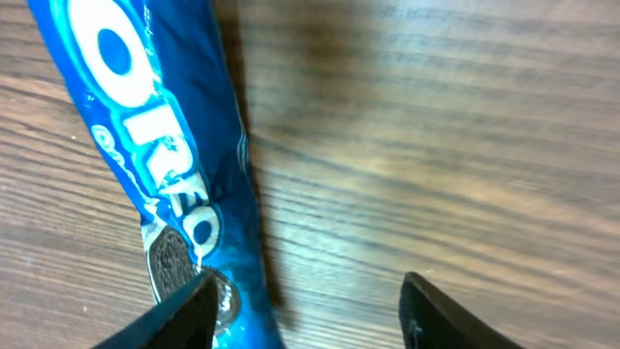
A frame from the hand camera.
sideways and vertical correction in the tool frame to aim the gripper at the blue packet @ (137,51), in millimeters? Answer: Shift 43 millimeters to the left and 66 millimeters up.
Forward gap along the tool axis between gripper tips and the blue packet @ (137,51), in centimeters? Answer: I'd say 1.3 centimeters.
